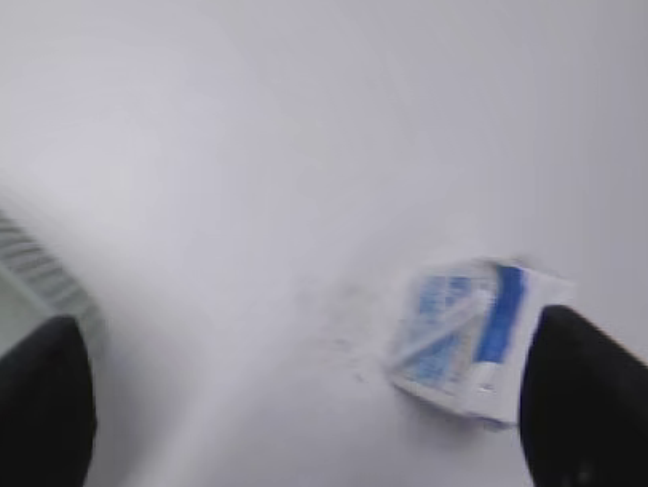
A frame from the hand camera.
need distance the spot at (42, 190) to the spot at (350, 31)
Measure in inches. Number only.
7
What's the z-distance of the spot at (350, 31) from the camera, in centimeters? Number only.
42
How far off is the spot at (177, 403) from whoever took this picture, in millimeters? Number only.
397
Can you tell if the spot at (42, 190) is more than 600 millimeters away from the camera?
no
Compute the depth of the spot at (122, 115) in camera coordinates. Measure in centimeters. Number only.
40
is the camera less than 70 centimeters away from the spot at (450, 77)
yes
